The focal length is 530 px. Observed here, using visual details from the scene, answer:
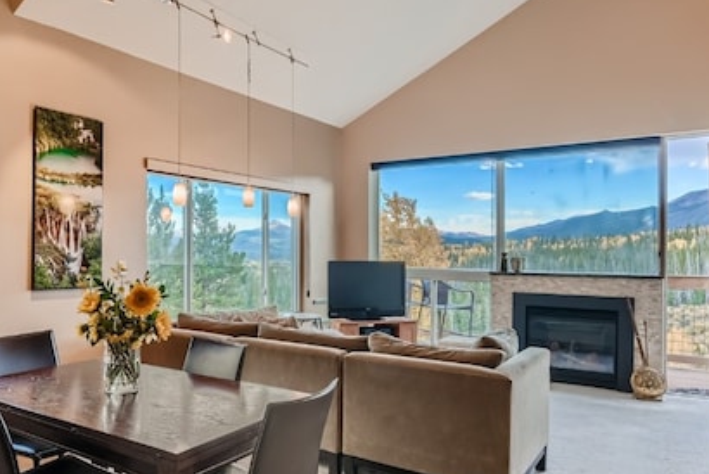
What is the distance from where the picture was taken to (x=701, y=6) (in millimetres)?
5535

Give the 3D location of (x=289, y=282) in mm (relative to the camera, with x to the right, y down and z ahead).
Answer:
(-833, 577, 6585)

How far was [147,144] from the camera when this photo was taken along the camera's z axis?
460 cm

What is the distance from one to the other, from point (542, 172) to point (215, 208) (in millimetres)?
3744

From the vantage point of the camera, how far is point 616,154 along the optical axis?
238 inches

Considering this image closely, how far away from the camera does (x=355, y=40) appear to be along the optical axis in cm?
565

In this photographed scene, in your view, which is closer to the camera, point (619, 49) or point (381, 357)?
point (381, 357)

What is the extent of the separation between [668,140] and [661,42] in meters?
0.97

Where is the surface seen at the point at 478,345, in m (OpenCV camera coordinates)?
(0.70, 0.63, 3.20)

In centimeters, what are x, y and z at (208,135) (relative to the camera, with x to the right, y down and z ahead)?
(-149, -102, 525)

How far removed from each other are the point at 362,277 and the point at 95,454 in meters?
4.35

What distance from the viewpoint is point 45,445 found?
2.48 m

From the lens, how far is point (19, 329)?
3.56 meters

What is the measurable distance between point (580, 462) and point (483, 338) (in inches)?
52.5

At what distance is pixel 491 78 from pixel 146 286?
5335 mm

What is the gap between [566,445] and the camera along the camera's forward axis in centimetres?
409

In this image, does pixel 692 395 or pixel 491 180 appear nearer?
pixel 692 395

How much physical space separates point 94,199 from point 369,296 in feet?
10.3

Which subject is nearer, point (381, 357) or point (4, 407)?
point (4, 407)

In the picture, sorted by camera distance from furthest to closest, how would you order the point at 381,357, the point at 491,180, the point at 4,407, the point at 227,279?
1. the point at 491,180
2. the point at 227,279
3. the point at 381,357
4. the point at 4,407

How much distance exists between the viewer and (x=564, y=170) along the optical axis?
632 cm

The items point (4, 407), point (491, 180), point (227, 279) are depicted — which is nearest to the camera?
point (4, 407)

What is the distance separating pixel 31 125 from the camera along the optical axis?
3665mm
